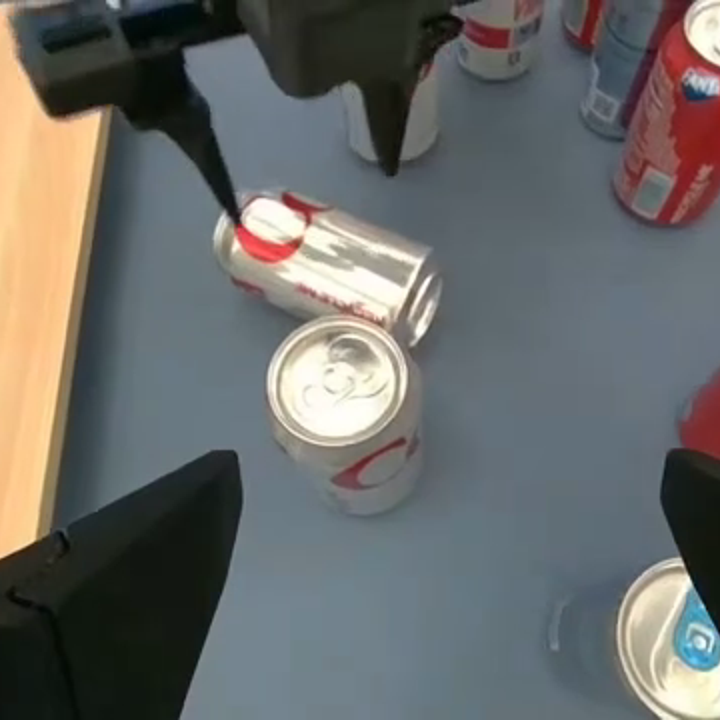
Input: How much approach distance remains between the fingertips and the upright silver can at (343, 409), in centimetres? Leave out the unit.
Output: 12.9
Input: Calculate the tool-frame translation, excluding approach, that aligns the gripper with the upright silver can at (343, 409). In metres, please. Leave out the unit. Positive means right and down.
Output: [-0.029, 0.044]
